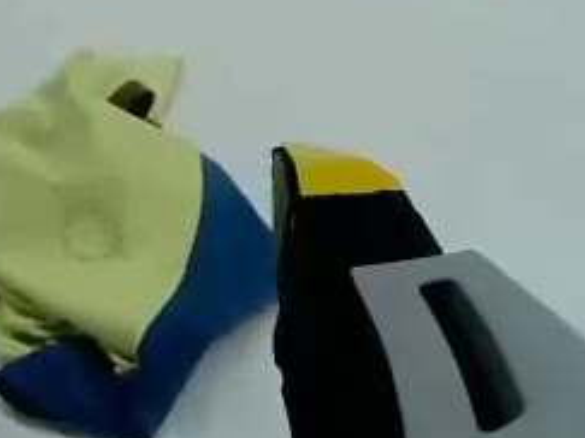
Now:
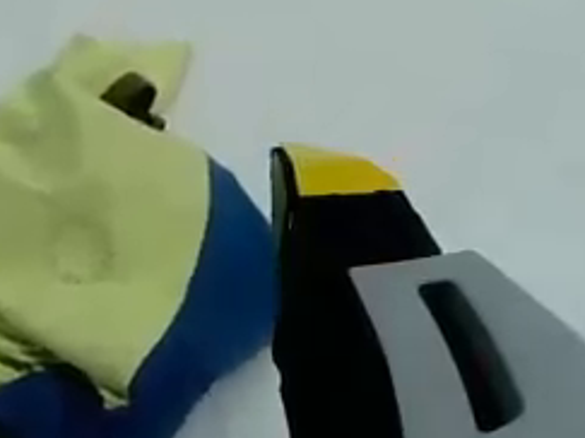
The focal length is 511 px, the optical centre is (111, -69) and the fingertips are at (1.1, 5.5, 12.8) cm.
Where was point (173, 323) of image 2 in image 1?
[174, 294]
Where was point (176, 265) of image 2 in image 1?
[176, 245]
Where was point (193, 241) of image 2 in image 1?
[190, 225]
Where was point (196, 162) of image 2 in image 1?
[191, 157]
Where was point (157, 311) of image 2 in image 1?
[159, 285]
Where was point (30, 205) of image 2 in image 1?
[44, 195]
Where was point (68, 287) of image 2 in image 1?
[82, 265]
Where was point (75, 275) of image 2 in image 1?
[88, 255]
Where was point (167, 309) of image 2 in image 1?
[168, 282]
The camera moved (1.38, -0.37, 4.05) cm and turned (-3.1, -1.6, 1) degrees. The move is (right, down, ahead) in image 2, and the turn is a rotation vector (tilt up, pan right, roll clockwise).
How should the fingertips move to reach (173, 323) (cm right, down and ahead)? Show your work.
In image 1: (174, 294)
Lens distortion: too large to triangulate
Estimated depth ≈ 17.6 cm
Right of the camera ≈ 2.8 cm
Down from the camera ≈ 17.5 cm
From the fingertips = (right, down, depth) - fingertips = (2.8, 17.5, 17.6) - (1.1, 5.5, 12.8) = (1.7, 12.0, 4.8) cm
Would the fingertips close on that exact spot? no
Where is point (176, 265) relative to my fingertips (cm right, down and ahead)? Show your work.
In image 1: (176, 245)
Lens distortion: too large to triangulate
Estimated depth ≈ 20.3 cm
Right of the camera ≈ 3.1 cm
Down from the camera ≈ 15.9 cm
From the fingertips = (right, down, depth) - fingertips = (3.1, 15.9, 20.3) - (1.1, 5.5, 12.8) = (2.0, 10.4, 7.5) cm
Would the fingertips close on that exact spot? no
